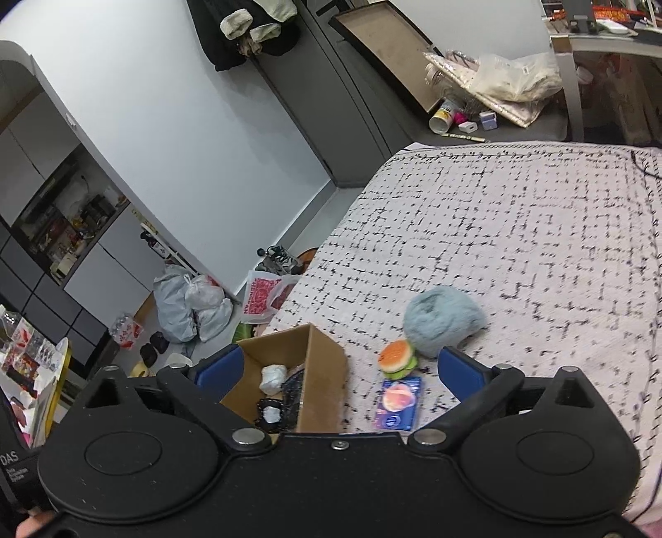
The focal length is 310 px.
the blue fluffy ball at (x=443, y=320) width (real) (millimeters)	90
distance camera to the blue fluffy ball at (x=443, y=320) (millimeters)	328
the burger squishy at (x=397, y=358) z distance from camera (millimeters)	357
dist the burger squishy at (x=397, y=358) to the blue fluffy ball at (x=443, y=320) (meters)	0.073
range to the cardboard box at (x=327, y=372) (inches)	14.6
